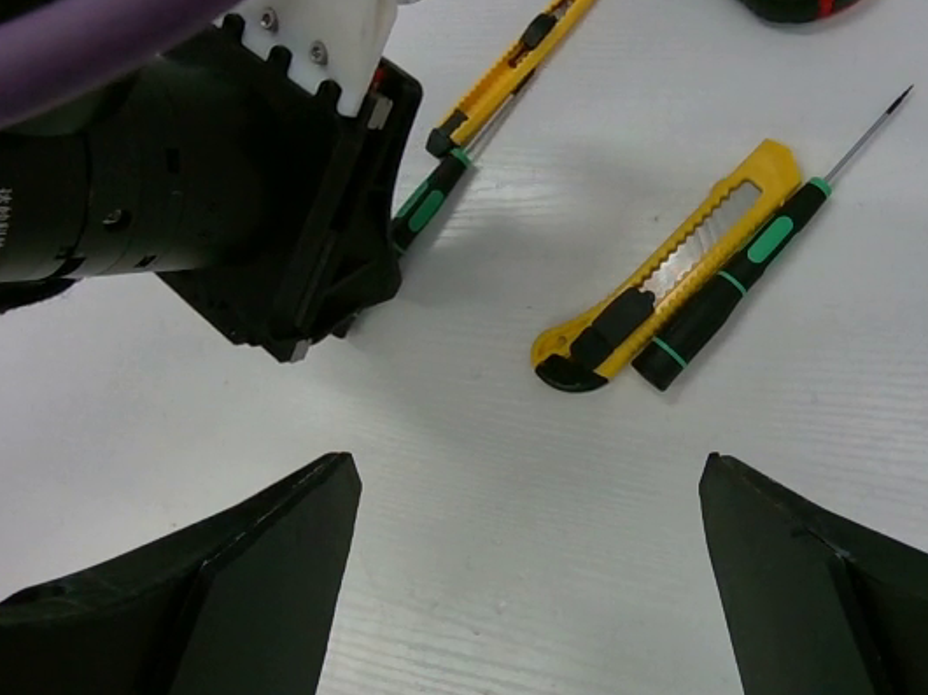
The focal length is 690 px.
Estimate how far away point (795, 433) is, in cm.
24.9
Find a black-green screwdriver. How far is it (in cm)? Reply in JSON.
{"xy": [708, 310], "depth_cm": 25.2}
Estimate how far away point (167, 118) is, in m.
0.160
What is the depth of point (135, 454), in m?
0.341
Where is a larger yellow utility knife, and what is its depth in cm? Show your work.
Pixel: (578, 354)
Opposite edges: (547, 382), (796, 165)
Span in the image = √((796 - 547)² + (382 - 165)²) = 330 px
Actual span ≈ 12.4 cm
Distance = focal length × actual span / span in the image = 690 × 12.4 / 330 = 25.9 cm
